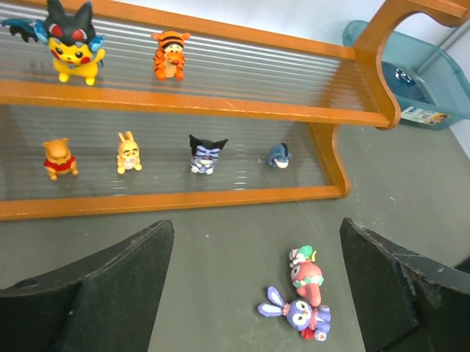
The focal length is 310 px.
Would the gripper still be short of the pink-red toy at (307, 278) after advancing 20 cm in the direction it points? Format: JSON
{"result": false}
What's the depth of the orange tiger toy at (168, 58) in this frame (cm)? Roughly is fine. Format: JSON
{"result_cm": 28}
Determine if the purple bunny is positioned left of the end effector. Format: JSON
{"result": false}
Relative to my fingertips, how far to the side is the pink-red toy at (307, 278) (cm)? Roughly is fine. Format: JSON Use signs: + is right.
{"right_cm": 7}
